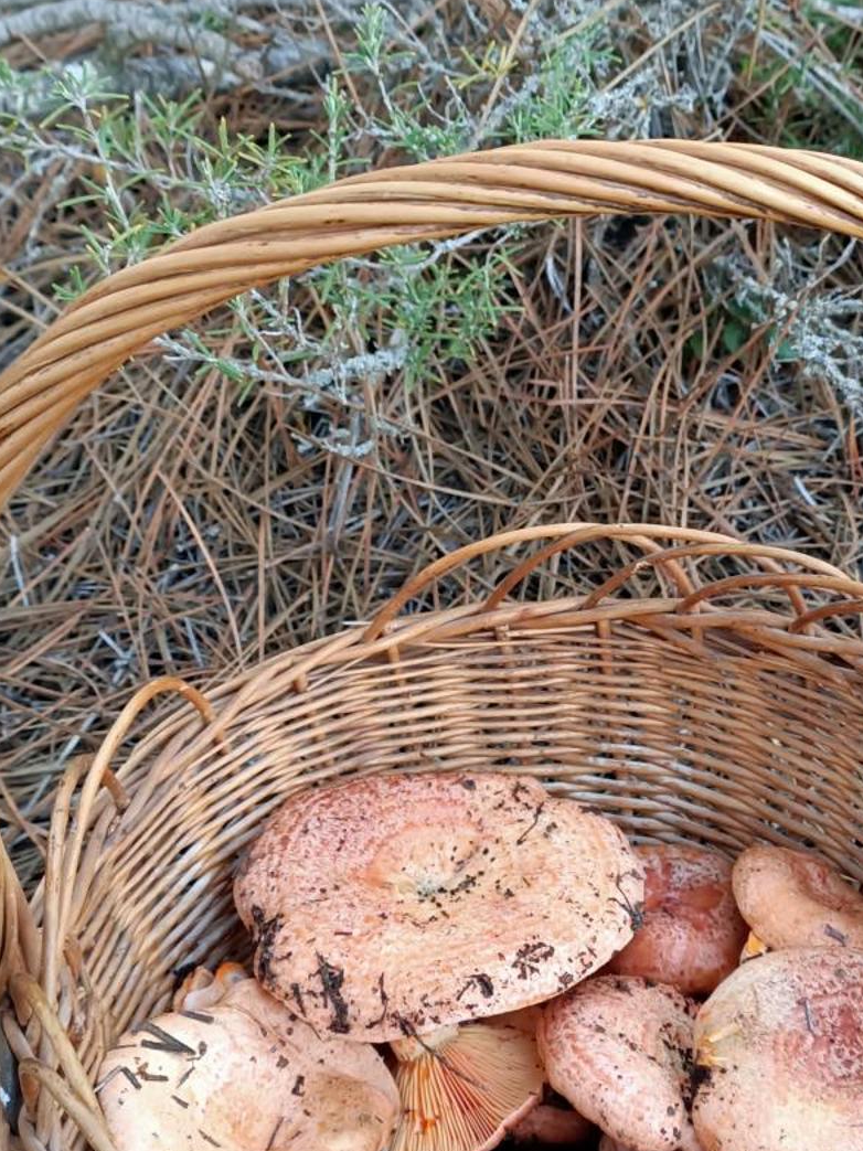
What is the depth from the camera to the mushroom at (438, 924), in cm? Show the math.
Opposite edges: (253, 965), (644, 872)
True size across the line of sight ≈ 12.7 cm
Size in the image = √((644 − 253)² + (965 − 872)²) = 402 px
Focal length ≈ 1630 px
Distance from the camera = focal length × true size ÷ size in the image = 1630 × 12.7 ÷ 402 = 51.5 cm
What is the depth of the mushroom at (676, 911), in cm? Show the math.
Opposite edges: (713, 850), (681, 992)
True size across the line of sight ≈ 5.0 cm
Size in the image = √((713 − 681)² + (992 − 850)²) = 146 px
Distance from the camera = focal length × true size ÷ size in the image = 1630 × 5.0 ÷ 146 = 55.8 cm
